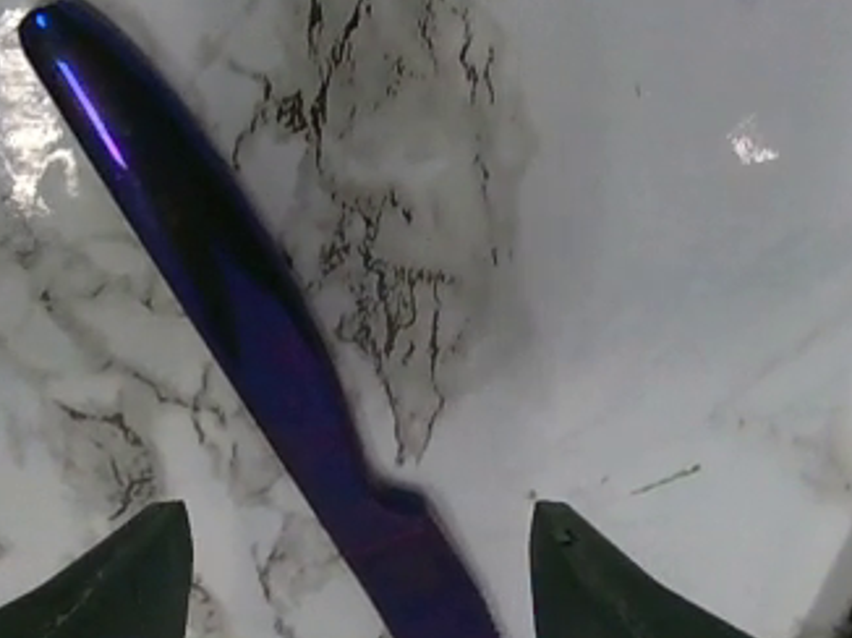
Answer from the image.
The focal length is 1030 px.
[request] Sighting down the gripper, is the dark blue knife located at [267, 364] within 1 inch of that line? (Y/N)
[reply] Y.
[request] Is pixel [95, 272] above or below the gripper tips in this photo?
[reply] Above.
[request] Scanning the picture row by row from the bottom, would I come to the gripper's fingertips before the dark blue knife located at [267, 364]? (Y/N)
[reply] Y.
